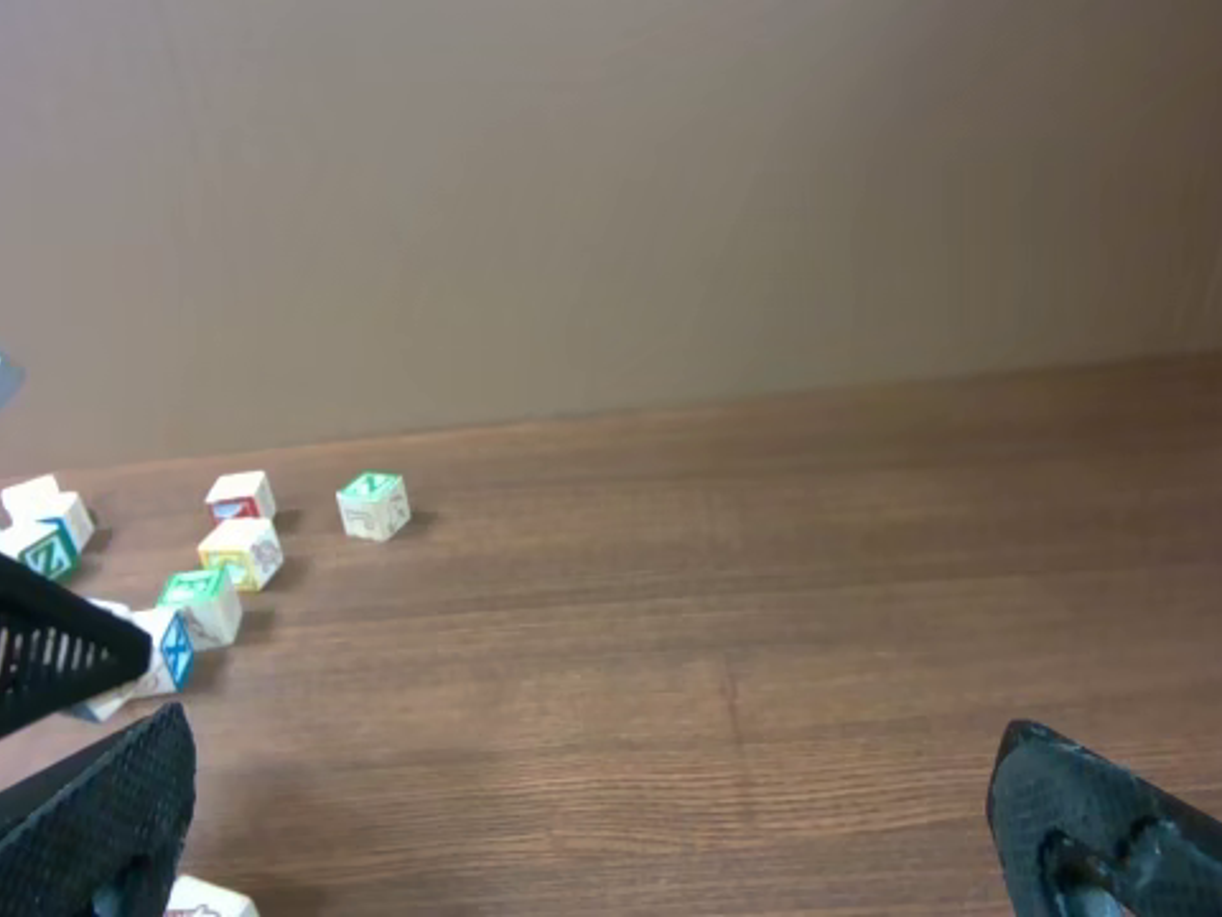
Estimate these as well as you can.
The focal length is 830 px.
Is the breadth of the green-faced cube located at (372, 497) smaller than 7 centimetres? True or false? true
What distance separates the pale cube located at (240, 548) from the camera? Tell me briefly. The distance from the camera to the pale cube located at (240, 548) is 44.6 centimetres.
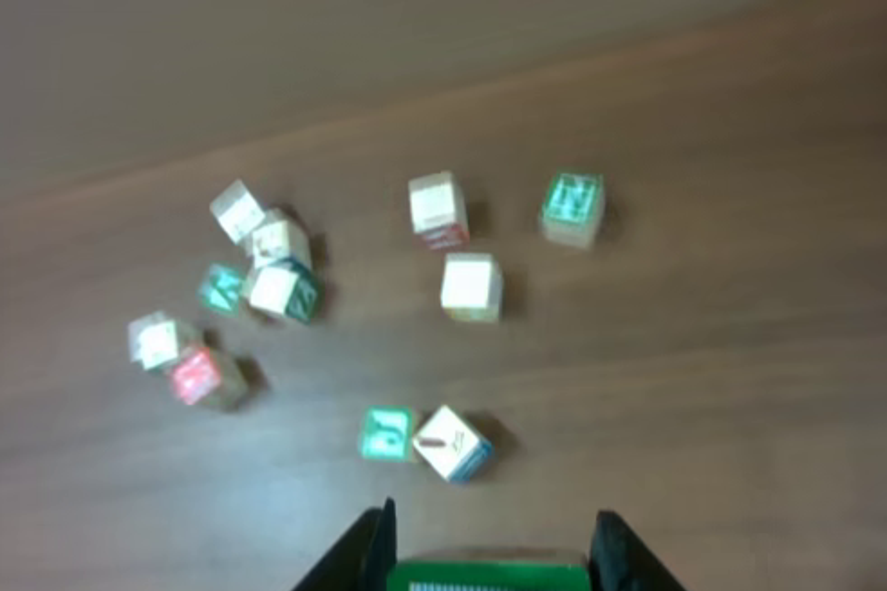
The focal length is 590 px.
What distance separates the green-faced cube located at (573, 206) from the camera? Tell me briefly. The distance from the camera to the green-faced cube located at (573, 206) is 35.3 centimetres.
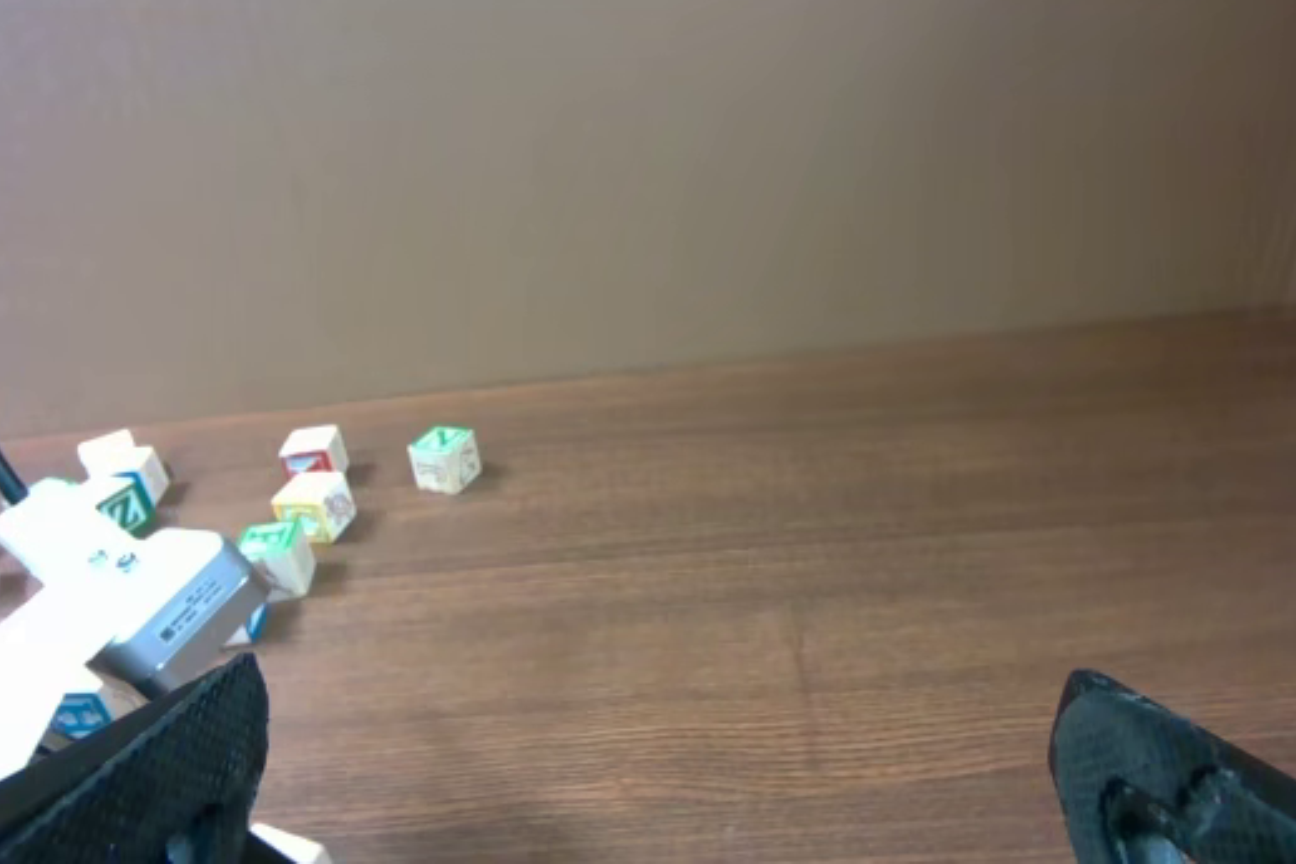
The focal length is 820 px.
What distance separates the green-faced cube located at (448, 465) from the camera? Tell me briefly. The distance from the camera to the green-faced cube located at (448, 465) is 48.7 centimetres.
